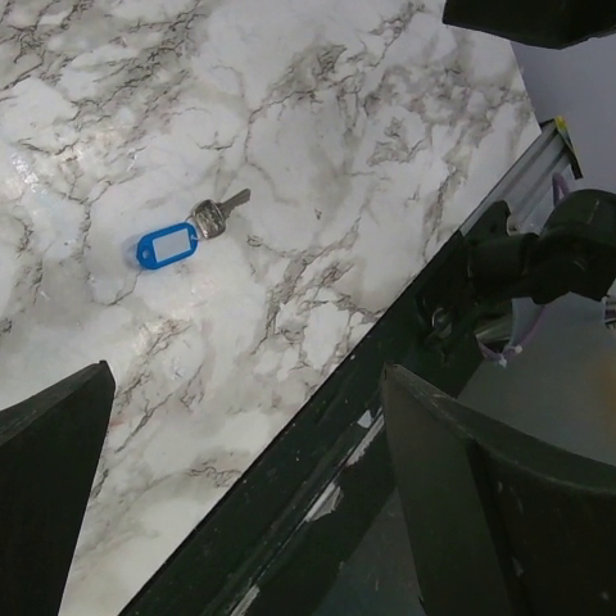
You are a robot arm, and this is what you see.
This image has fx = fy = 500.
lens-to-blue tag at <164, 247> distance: 31.8 cm
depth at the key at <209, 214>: 33.9 cm
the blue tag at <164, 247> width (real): 2.1 cm
